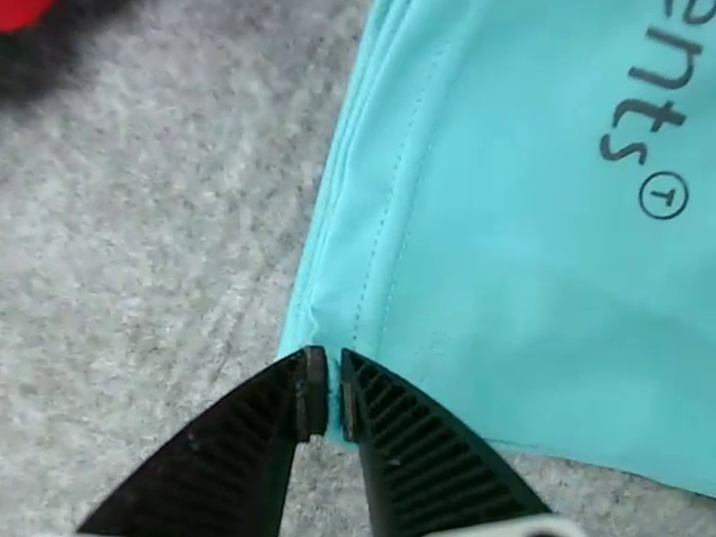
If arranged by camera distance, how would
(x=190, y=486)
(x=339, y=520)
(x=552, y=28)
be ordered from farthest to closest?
(x=339, y=520)
(x=552, y=28)
(x=190, y=486)

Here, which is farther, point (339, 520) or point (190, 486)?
point (339, 520)

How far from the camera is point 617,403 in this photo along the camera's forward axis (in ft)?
0.53

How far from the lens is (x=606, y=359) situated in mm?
158

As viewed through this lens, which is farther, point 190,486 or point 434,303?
point 434,303

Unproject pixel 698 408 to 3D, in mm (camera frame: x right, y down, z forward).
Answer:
(91, 37, 160)

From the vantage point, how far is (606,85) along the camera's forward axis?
143 mm

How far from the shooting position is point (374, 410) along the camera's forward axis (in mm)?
108

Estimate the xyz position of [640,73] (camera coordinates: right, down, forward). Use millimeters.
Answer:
(67, -46, 143)

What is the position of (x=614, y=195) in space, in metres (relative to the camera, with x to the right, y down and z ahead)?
(0.064, -0.018, 0.149)

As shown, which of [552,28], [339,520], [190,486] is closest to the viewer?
[190,486]

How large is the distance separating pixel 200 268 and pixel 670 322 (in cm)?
12.3

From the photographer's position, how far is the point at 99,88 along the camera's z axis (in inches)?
5.73

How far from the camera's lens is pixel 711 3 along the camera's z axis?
0.454ft

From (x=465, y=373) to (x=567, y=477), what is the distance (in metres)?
0.04

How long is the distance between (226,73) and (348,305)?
64 mm

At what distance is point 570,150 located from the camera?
14.6 cm

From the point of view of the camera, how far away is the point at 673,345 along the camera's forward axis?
0.515ft

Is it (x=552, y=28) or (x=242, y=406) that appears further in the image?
(x=552, y=28)

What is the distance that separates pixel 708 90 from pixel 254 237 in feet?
0.38

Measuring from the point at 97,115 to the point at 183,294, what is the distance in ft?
0.16

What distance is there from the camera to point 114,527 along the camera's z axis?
79 millimetres

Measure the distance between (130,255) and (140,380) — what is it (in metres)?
0.04
